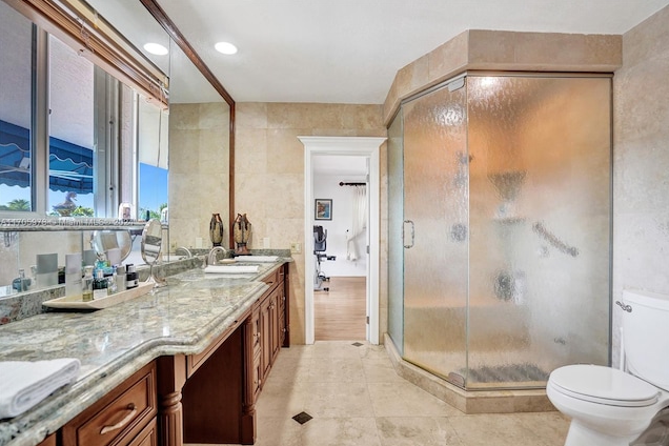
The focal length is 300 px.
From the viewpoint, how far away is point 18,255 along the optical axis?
1083 mm

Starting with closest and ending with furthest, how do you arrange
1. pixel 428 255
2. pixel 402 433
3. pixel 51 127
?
pixel 51 127 → pixel 402 433 → pixel 428 255

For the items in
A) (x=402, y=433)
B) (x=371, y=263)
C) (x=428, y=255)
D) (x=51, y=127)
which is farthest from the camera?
(x=371, y=263)

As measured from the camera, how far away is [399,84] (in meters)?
2.50

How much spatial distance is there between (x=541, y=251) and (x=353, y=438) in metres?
1.73

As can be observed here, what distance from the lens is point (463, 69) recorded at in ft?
6.65

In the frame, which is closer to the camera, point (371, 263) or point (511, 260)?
point (511, 260)

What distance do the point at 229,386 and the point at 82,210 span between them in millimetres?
1170

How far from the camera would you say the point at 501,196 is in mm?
2050

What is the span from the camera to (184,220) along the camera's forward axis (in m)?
2.34

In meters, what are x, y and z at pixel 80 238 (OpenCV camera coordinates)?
(-1.11, 0.07, 1.31)

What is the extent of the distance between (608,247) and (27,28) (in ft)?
10.8

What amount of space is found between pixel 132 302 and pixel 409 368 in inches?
80.0

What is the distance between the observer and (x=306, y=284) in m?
3.17

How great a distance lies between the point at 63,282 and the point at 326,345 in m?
2.41

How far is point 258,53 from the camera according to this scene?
7.35ft

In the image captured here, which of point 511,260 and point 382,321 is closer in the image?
point 511,260

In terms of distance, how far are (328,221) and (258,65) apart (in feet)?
16.8

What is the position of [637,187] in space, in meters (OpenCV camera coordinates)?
(1.92, -0.22, 1.88)

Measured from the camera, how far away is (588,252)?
206 centimetres

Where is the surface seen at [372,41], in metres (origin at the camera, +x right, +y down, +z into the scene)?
(0.27, -1.28, 2.10)

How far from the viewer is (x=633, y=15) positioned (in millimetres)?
1810

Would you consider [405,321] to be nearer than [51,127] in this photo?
No
